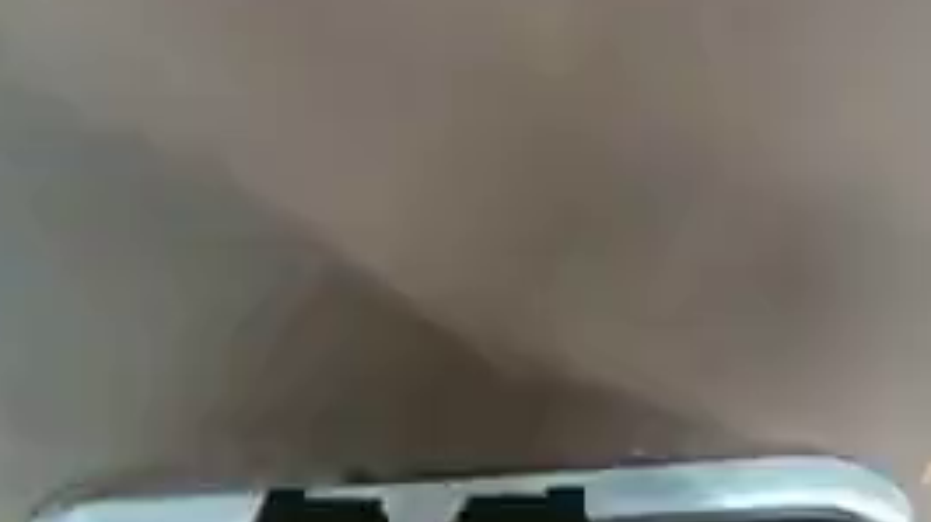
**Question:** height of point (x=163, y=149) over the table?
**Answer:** Measured up from the table, point (x=163, y=149) is at 0.0 cm.

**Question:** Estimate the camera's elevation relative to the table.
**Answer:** The lens's height over the table is 11.7 cm.

